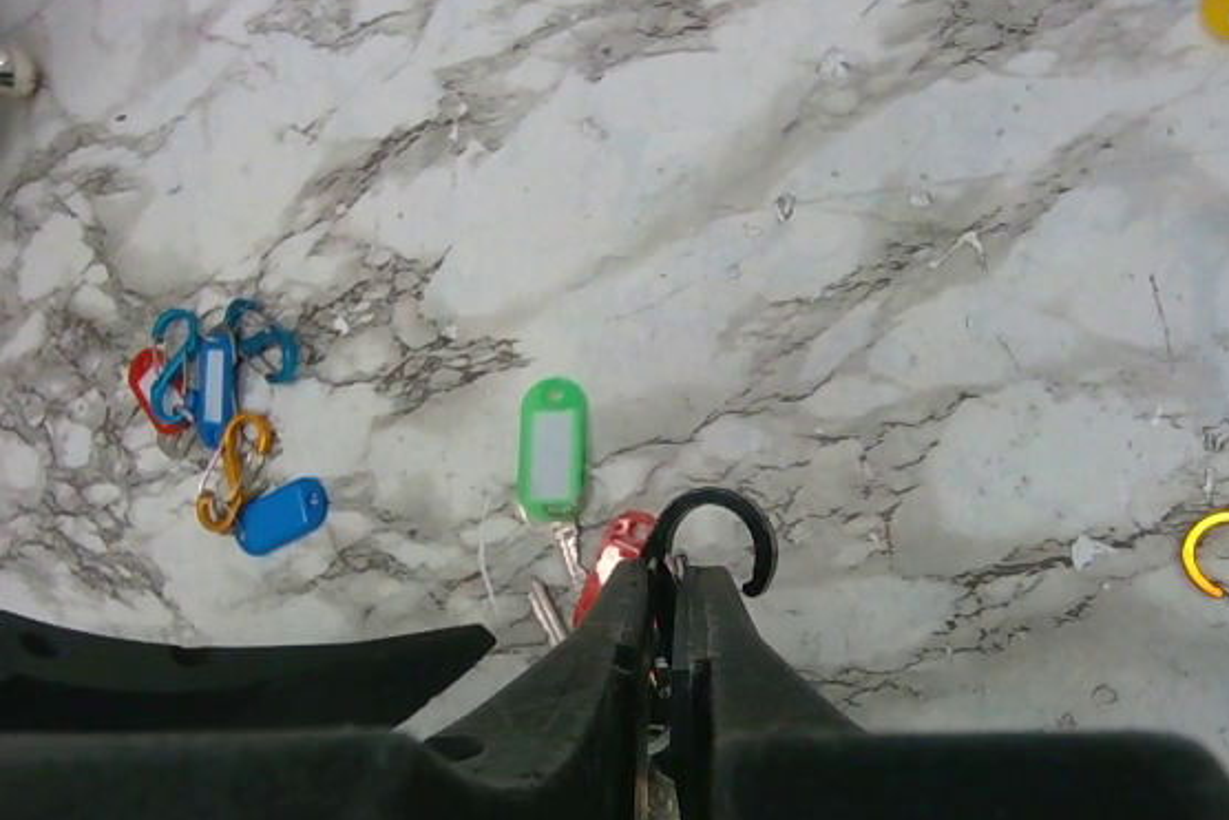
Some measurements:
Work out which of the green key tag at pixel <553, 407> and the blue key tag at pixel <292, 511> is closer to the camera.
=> green key tag
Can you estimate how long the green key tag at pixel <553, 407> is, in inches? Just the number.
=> 1.9
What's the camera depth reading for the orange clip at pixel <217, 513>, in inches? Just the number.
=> 14.1
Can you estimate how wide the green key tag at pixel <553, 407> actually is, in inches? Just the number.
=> 0.8
